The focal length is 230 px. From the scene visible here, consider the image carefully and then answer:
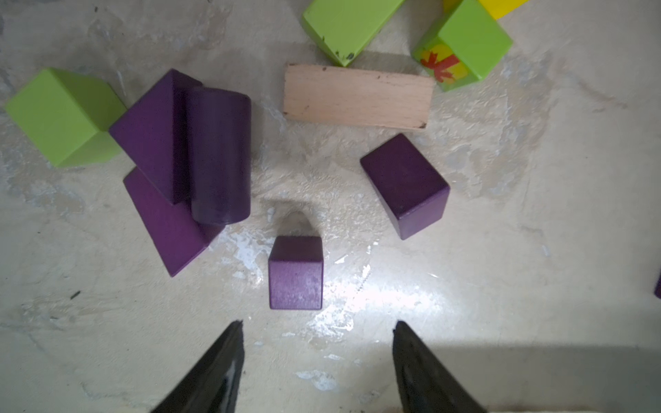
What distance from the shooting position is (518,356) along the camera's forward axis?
0.573ft

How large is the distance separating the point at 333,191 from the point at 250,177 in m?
0.049

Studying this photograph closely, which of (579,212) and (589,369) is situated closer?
(579,212)

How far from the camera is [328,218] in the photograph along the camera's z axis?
5.76 inches

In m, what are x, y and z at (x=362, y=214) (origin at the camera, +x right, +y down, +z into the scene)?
(0.027, 0.009, 0.146)

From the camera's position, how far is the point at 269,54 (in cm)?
12.4

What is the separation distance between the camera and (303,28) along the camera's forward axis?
0.393ft

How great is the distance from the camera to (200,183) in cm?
11.0

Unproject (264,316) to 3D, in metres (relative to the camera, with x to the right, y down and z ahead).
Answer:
(-0.038, 0.076, 0.163)

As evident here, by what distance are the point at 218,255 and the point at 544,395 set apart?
27.2 cm

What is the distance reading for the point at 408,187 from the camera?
0.392ft

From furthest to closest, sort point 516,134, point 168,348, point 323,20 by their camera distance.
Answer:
point 168,348 > point 516,134 > point 323,20

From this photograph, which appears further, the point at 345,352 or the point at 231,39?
the point at 345,352

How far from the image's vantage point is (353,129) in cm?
13.4

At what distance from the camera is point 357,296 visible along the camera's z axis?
0.525 feet

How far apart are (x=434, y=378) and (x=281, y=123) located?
0.405 ft

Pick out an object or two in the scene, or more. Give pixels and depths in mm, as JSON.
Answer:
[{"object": "small purple cube", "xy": [295, 275], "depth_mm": 122}]

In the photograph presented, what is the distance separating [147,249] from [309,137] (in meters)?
0.124
